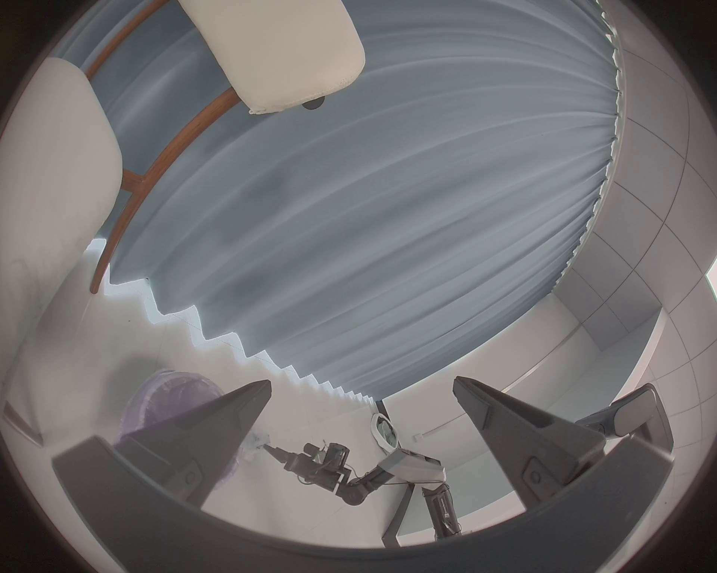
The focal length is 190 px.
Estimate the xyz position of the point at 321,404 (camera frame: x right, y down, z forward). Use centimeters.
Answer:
(-24.0, 76.3, 113.8)

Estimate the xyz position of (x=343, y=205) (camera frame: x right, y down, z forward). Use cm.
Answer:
(-4.0, -22.4, 50.3)

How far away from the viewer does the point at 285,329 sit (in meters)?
0.74

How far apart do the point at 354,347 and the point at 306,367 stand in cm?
30.7

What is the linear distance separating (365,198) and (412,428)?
225.9 centimetres

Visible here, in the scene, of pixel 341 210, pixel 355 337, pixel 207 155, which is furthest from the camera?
pixel 355 337

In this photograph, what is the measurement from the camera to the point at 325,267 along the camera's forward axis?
61.2 centimetres

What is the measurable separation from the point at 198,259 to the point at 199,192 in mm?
174

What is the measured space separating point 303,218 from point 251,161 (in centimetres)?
19.1

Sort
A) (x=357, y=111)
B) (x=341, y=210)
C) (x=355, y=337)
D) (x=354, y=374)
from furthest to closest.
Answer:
1. (x=354, y=374)
2. (x=355, y=337)
3. (x=341, y=210)
4. (x=357, y=111)

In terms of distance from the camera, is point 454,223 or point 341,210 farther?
point 454,223

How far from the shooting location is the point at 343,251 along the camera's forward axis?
0.59 meters

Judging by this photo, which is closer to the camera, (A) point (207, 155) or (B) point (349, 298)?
(A) point (207, 155)

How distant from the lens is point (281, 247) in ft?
1.76

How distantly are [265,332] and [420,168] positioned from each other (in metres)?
0.80

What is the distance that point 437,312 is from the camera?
103.7 cm

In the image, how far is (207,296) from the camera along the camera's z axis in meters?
0.54

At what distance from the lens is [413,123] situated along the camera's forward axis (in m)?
0.36

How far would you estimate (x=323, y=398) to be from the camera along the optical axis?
1.20m

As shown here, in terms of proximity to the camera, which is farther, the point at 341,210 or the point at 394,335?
the point at 394,335

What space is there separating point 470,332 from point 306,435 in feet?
4.78

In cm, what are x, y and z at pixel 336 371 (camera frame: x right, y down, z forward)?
(-13.6, 53.2, 116.6)

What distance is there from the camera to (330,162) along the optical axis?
389 mm
